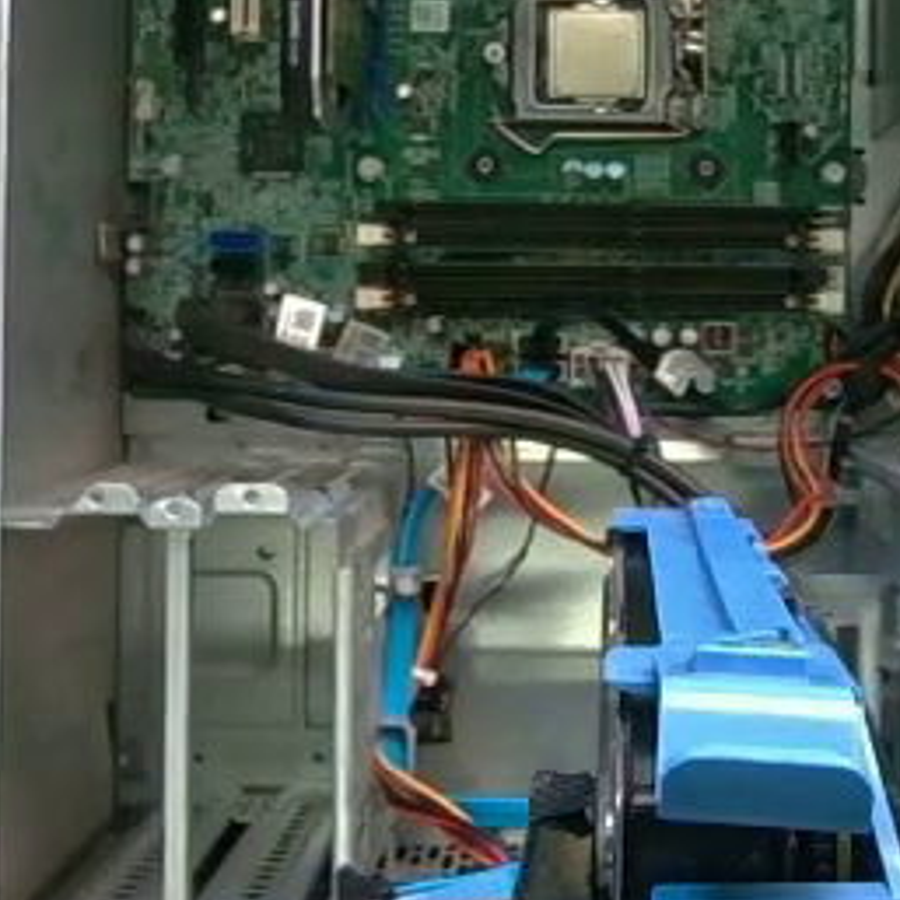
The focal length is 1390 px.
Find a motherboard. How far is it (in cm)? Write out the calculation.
Pixel: (495, 1)
Endpoints: (135, 23), (847, 71)
Span in pixels = sqrt((847 - 135)**2 + (71 - 23)**2) = 714 px
True span ~ 24.1 cm
Depth = focal length * true span / span in pixels = 1390 * 24.1 / 714 = 46.9 cm
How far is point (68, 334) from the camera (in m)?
0.418
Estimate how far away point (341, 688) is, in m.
0.332
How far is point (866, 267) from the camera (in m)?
0.474
